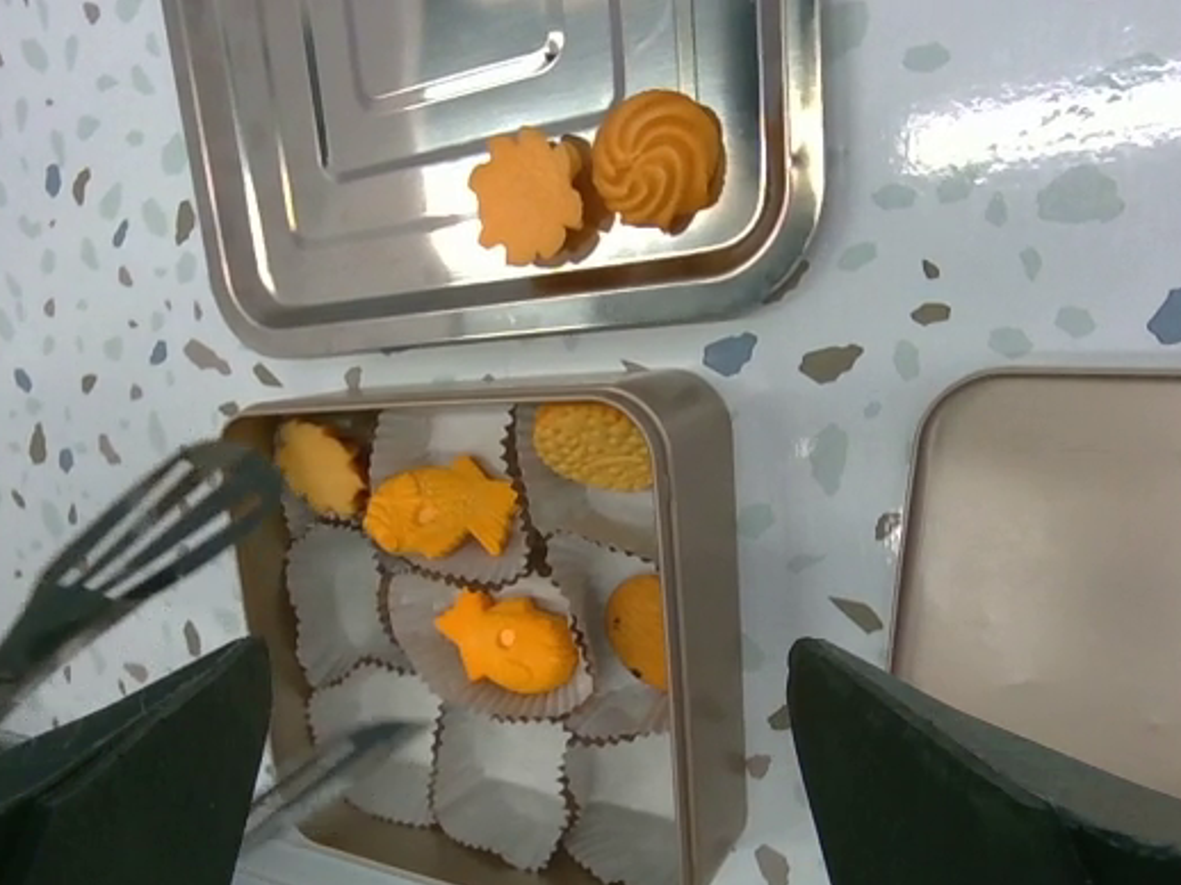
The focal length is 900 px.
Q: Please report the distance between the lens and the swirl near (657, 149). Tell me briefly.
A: It's roughly 0.272 m from the lens.
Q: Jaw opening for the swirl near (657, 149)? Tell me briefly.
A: Around 0.039 m, I'd say.
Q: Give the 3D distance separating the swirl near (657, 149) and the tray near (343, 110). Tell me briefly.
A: Around 0.139 m, point to point.
